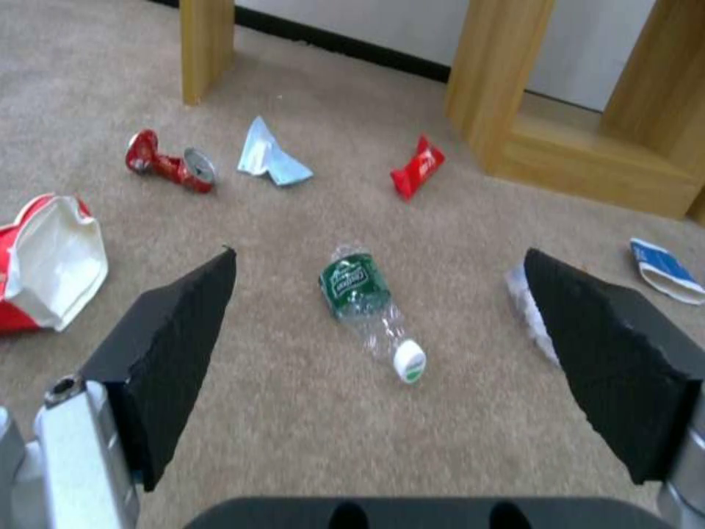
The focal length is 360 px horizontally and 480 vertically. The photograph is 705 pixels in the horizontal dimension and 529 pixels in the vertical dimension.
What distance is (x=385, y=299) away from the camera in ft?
1.382

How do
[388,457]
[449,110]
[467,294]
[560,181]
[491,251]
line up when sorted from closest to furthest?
[388,457], [467,294], [491,251], [560,181], [449,110]

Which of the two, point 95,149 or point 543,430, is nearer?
point 543,430

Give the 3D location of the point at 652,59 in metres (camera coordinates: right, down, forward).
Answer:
(0.898, -0.453, 1.031)

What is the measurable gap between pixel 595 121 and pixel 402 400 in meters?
1.115

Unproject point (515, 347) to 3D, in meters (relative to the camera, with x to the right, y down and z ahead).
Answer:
(0.216, 0.085, 0.460)

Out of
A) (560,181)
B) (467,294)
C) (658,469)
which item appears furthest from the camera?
(560,181)

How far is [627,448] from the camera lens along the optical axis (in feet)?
0.273

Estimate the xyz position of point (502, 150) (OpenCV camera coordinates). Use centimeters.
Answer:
(35.0, -19.3, 81.0)

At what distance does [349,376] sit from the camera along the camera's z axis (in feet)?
1.221

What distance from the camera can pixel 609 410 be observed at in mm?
88

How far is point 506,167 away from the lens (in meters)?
0.825

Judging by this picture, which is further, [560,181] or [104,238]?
[560,181]

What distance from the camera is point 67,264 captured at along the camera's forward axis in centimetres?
33.9

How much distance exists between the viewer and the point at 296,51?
1.166m

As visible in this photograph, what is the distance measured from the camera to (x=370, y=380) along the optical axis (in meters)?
0.374

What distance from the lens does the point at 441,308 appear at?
1.570 feet

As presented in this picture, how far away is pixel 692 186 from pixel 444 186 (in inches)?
27.83

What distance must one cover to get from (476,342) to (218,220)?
371mm

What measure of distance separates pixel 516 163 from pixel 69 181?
2.807 feet

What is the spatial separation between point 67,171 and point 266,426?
417 millimetres

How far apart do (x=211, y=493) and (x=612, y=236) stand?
86.0 cm

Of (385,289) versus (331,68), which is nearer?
(385,289)
